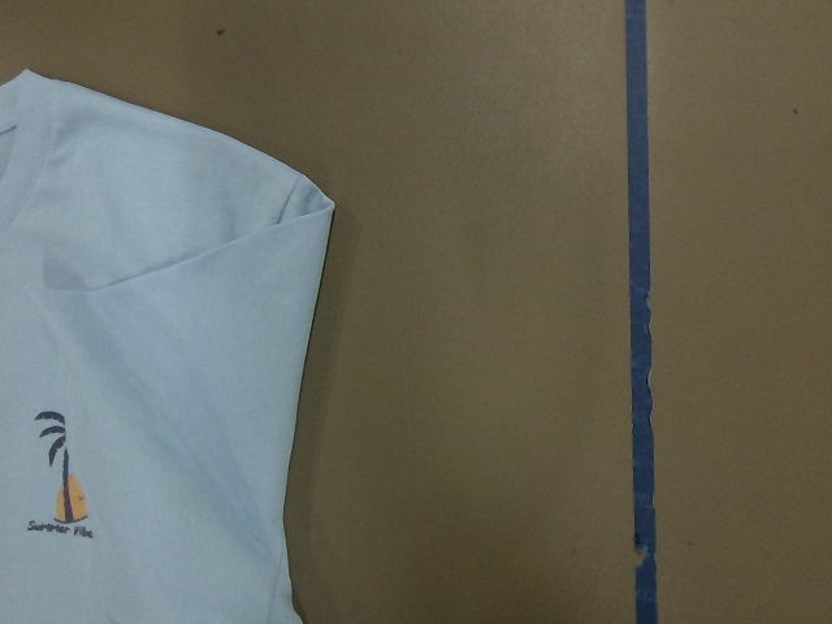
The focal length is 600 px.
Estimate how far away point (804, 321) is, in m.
0.29
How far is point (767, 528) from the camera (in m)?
0.29
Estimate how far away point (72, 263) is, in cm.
32.2
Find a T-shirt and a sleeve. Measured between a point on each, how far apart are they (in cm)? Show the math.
T-shirt: at (163, 246), depth ≈ 31.9 cm
Sleeve: at (186, 351), depth ≈ 31.5 cm
Gap in the image plane ≈ 5.7 cm
Depth gap = 31.9 − 31.5 = 0.4 cm
Distance = √(gap in the image plane² + depth gap²) = √(5.7² + 0.4²) = 5.7 cm
